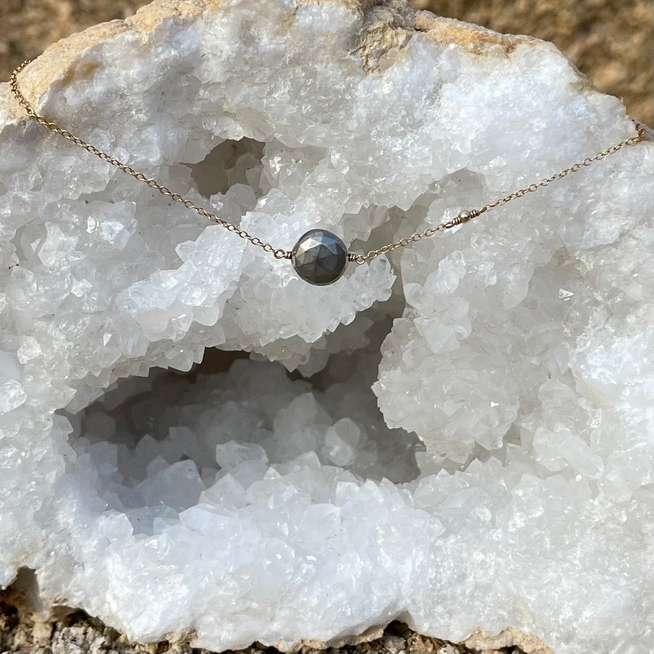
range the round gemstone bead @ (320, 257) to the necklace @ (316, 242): 0.1 inches.
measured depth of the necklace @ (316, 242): 7.5 inches.
